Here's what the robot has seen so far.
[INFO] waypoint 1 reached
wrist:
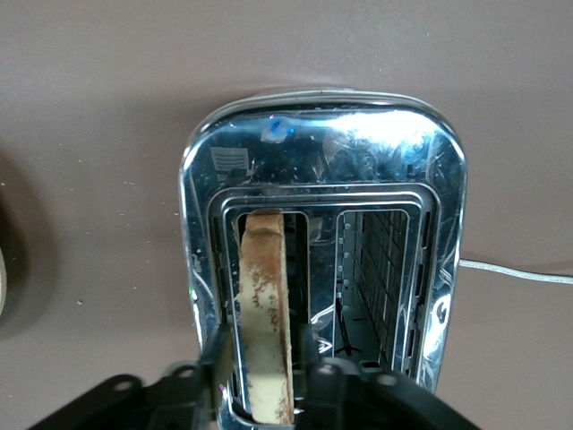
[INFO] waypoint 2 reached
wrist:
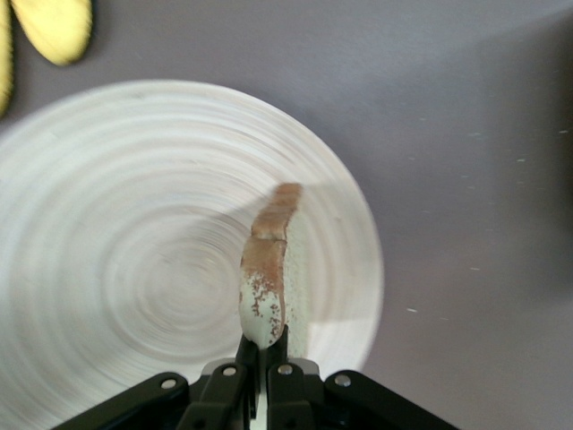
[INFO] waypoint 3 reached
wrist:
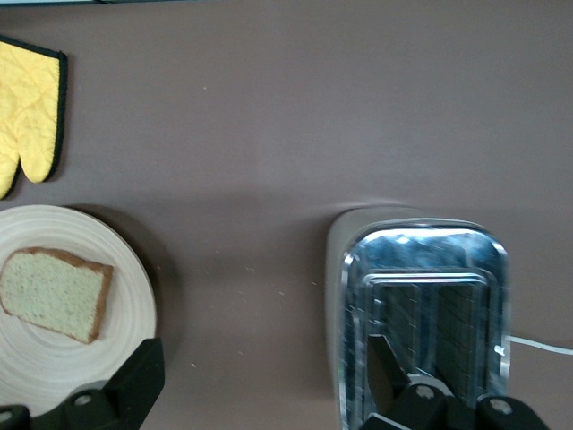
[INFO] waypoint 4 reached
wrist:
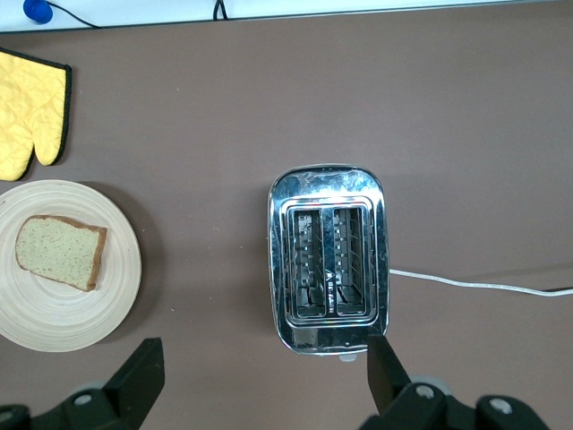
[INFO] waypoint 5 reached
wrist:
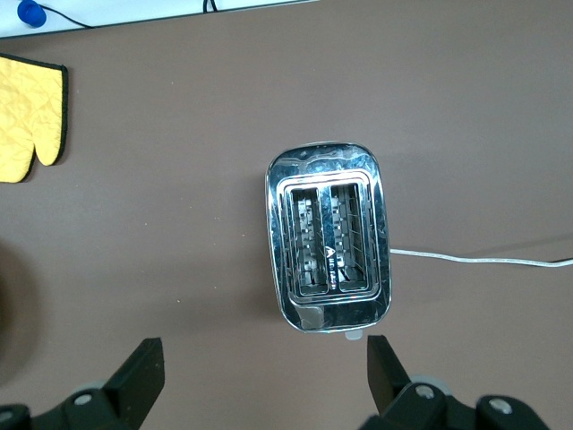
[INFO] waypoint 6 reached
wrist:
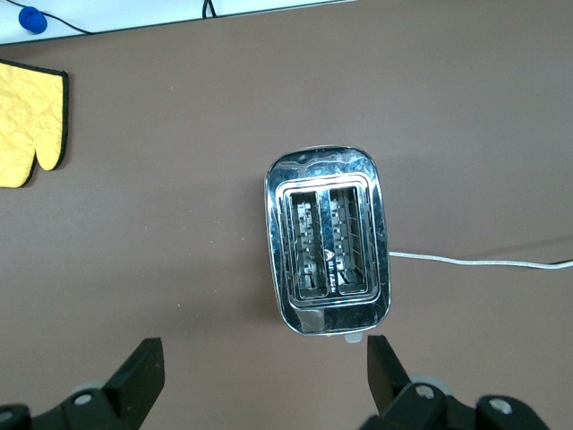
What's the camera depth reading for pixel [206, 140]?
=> About 63.3 cm
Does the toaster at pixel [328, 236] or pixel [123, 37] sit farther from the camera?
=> Pixel [123, 37]
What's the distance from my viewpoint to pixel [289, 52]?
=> About 62.6 cm
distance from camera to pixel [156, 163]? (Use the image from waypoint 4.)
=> About 62.5 cm
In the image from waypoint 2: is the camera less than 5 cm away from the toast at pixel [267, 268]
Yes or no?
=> No
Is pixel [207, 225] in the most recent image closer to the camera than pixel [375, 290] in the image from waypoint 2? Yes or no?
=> No
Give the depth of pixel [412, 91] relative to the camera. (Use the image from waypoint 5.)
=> About 61.6 cm
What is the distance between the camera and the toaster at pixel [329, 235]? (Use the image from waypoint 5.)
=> About 45.0 cm
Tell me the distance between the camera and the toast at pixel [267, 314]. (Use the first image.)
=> About 14.4 cm
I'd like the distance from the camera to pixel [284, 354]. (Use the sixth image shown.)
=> About 63.7 cm
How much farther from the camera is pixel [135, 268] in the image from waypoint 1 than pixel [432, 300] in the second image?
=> 6.2 cm
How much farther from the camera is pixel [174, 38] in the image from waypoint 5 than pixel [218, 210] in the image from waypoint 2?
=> 36.7 cm
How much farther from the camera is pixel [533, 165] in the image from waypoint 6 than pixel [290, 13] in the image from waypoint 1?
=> 31.4 cm
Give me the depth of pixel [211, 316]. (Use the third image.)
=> About 50.5 cm
